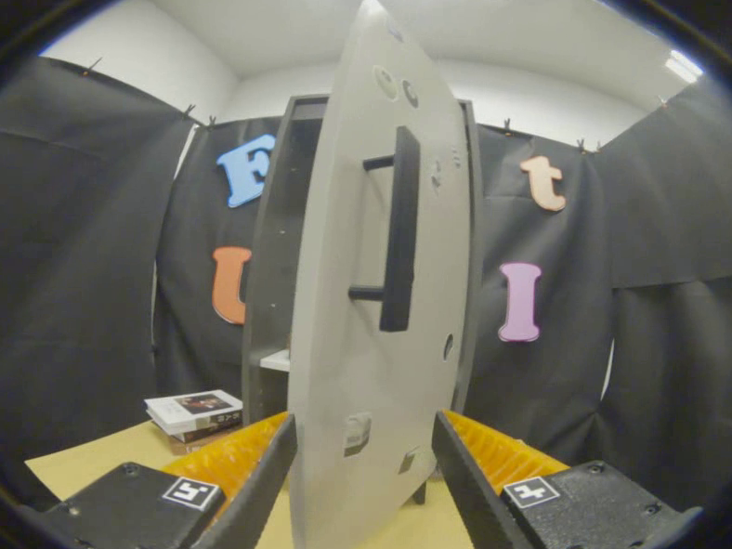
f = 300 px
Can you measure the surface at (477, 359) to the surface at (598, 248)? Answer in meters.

0.753 m

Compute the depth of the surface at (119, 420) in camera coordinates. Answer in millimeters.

700 mm

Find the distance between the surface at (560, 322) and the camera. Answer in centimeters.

96.3 cm

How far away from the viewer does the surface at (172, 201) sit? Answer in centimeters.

106.0 cm

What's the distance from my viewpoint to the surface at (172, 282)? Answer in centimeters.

97.5 cm

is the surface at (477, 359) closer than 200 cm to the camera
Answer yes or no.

yes

